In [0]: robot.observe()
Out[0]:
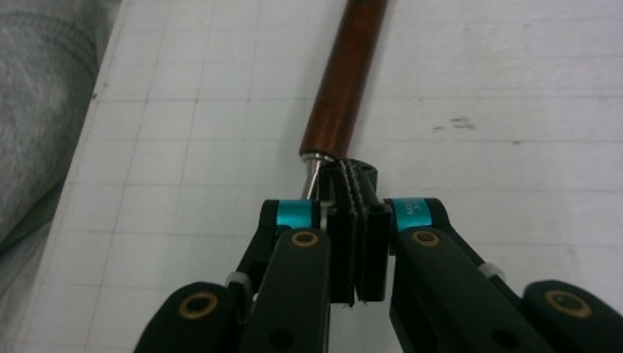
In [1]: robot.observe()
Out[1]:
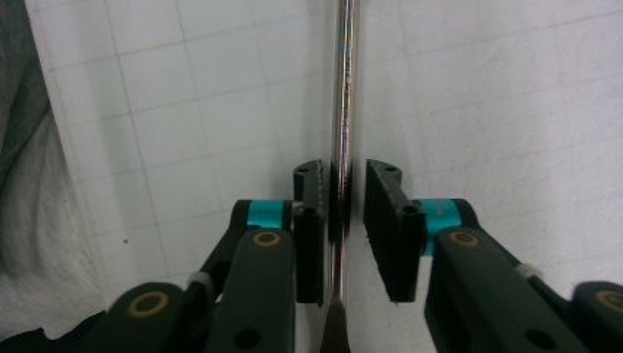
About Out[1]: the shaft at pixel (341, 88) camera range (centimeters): 10.6
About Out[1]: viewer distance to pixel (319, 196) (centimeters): 7.5
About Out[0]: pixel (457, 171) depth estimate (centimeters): 11.9
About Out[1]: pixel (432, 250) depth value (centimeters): 6.8
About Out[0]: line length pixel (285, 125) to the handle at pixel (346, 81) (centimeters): 3.0
